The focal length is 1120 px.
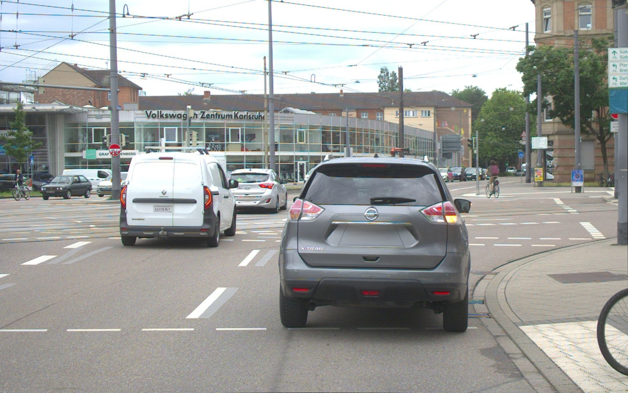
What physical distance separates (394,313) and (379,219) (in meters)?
0.93

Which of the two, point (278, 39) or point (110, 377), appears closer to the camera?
point (110, 377)

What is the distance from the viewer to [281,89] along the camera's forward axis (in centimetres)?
7616

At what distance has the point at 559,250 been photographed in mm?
21337

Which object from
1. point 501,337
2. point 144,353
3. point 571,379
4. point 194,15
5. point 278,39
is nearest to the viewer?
point 571,379

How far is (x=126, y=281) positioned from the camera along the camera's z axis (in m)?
15.4

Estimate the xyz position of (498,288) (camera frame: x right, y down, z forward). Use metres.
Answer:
(2.49, 1.27, 14.94)

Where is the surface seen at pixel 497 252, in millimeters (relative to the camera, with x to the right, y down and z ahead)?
(3438, 1100, 20794)

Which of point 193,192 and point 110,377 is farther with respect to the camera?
point 193,192

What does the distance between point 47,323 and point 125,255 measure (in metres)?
7.84

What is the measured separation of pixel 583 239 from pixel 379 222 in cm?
1498

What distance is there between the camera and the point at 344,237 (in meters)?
9.89

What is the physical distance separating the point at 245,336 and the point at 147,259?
28.2 ft

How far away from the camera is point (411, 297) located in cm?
966

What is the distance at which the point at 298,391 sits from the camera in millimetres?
7920

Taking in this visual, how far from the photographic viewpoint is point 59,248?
809 inches

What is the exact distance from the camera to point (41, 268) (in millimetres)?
17159

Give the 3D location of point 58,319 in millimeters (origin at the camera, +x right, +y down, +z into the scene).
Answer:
(-2631, 1304, 11627)

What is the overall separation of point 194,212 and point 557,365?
39.2ft

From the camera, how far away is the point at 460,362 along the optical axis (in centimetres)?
936

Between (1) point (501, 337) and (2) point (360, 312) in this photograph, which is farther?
(1) point (501, 337)

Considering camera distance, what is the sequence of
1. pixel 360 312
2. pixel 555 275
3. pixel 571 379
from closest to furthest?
pixel 571 379
pixel 360 312
pixel 555 275

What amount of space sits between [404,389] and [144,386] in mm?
1865
